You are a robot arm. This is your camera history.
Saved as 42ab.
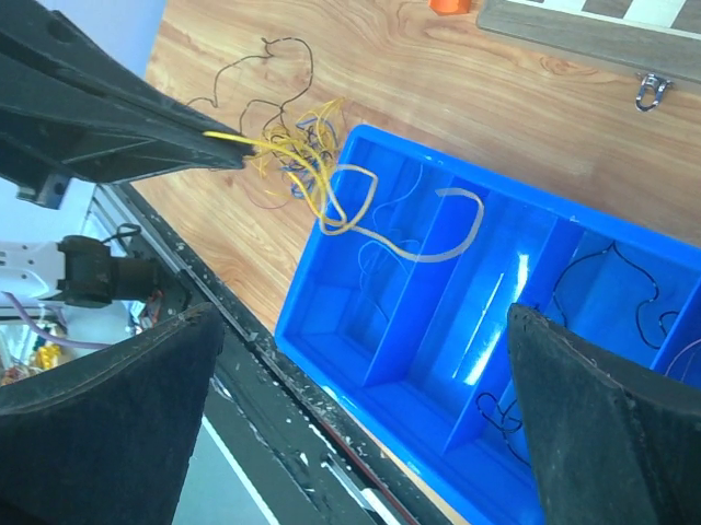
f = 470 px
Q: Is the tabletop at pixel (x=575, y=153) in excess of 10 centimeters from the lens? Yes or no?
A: Yes.
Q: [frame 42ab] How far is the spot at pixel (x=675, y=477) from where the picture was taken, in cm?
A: 6.0 centimeters.
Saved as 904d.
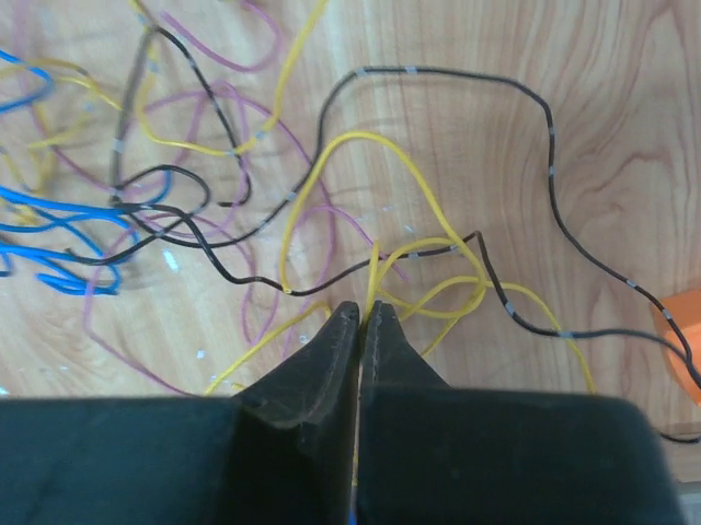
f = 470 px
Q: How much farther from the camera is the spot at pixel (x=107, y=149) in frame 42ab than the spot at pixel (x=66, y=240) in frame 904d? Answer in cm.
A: 4.3 centimeters.
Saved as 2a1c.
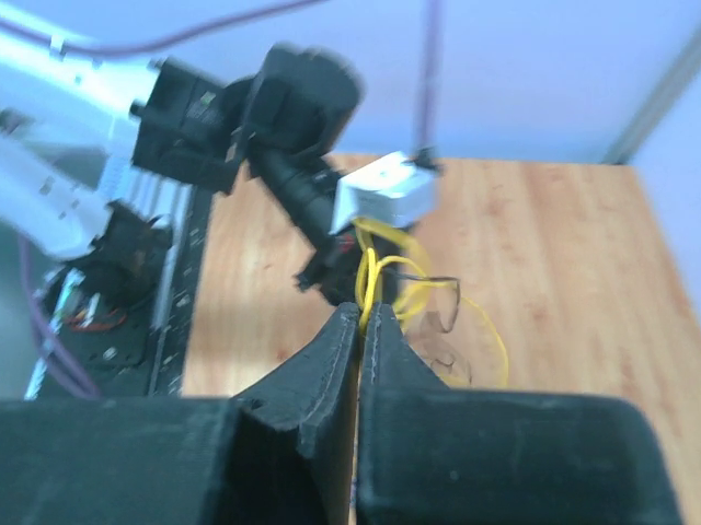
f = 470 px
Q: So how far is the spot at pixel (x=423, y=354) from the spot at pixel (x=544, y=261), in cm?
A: 24.5 centimeters.
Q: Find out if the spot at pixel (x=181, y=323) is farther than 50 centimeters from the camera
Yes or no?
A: Yes.
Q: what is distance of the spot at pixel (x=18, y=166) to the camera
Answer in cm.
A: 42.2 centimeters.
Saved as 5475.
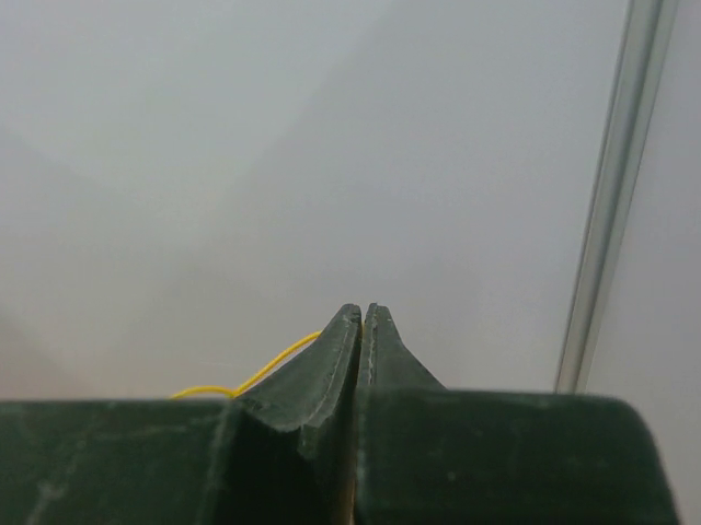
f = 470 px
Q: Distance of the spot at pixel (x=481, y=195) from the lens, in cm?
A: 50.5 centimeters.
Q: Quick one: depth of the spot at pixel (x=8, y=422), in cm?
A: 3.4 centimeters.
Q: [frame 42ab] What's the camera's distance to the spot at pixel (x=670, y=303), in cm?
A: 28.3 centimeters.
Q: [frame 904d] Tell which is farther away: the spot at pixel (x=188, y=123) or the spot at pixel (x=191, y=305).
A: The spot at pixel (x=191, y=305).
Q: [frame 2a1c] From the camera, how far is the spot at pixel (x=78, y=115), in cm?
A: 33.2 centimeters.
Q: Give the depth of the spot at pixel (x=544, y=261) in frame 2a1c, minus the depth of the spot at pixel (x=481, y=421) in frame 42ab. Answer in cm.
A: 34.7 centimeters.
